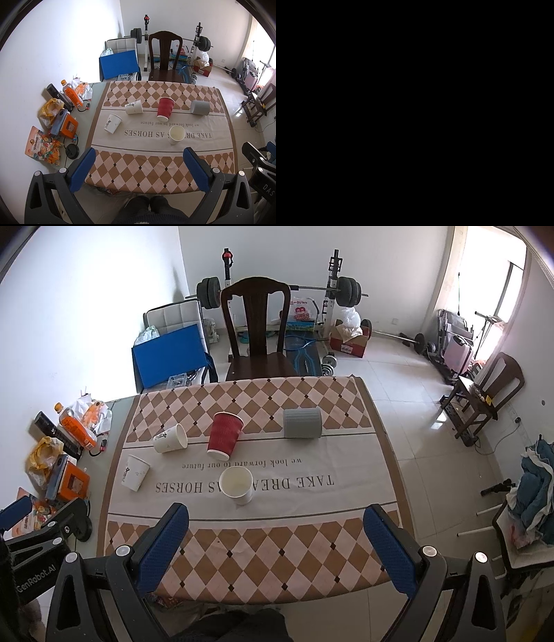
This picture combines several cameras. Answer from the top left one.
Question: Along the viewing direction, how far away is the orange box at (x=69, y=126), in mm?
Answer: Roughly 511 mm.

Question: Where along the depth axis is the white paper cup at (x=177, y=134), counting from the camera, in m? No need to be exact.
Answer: Roughly 0.45 m.

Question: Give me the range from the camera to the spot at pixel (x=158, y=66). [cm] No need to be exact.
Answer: Roughly 202 cm.

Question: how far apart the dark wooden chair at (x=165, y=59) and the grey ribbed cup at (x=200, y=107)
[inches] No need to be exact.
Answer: Roughly 38 in.

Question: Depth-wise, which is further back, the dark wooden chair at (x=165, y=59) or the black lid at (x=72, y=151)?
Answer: The dark wooden chair.

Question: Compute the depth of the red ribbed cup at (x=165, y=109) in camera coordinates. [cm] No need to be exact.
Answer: Roughly 53 cm.

